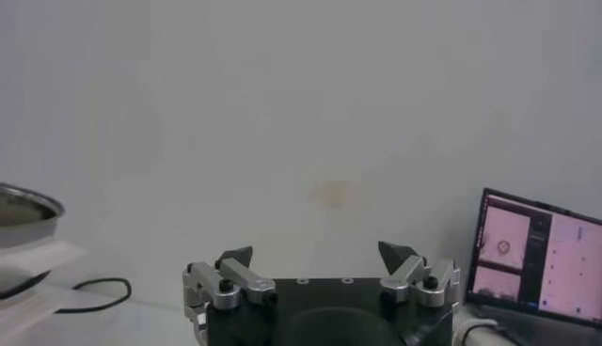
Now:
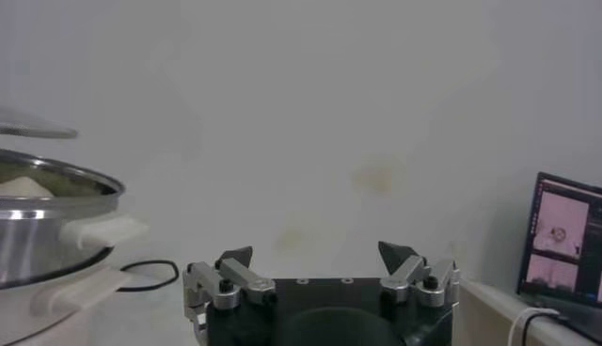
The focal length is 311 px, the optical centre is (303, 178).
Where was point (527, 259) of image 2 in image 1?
[473, 270]
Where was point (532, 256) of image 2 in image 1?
[478, 267]
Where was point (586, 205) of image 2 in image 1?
[528, 219]
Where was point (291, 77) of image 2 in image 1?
[248, 95]
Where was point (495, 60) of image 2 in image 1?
[445, 80]
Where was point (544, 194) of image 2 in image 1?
[489, 208]
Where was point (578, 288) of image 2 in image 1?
[521, 297]
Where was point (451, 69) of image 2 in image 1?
[404, 88]
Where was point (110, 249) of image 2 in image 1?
[45, 274]
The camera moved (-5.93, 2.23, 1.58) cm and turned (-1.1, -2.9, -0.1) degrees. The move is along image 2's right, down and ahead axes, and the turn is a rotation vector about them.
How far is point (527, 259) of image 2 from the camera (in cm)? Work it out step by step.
Match in image 1: (473, 270)
Lens distortion: small
Corrected for the turn = (473, 270) rotated by (1.1, 2.9, 0.1) degrees = (493, 266)
Disparity in x = 493 - 527 = -34 px
Pixels from centre = 493 - 303 = 190 px
Depth = (focal length * move right - pixels from centre * move ahead) / disparity = (311 * (-5.93) - 190 * 1.58) / (-34) = (-1844.23 - 300.2) / (-34) = -2144.43 / (-34) = 63.1 cm
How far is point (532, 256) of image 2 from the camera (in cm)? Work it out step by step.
Match in image 1: (478, 267)
Lens distortion: small
Corrected for the turn = (478, 267) rotated by (1.1, 2.9, 0.1) degrees = (498, 264)
Disparity in x = 498 - 532 = -34 px
Pixels from centre = 498 - 303 = 195 px
Depth = (focal length * move right - pixels from centre * move ahead) / disparity = (311 * (-5.93) - 195 * 1.58) / (-34) = (-1844.23 - 308.1) / (-34) = -2152.33 / (-34) = 63.3 cm
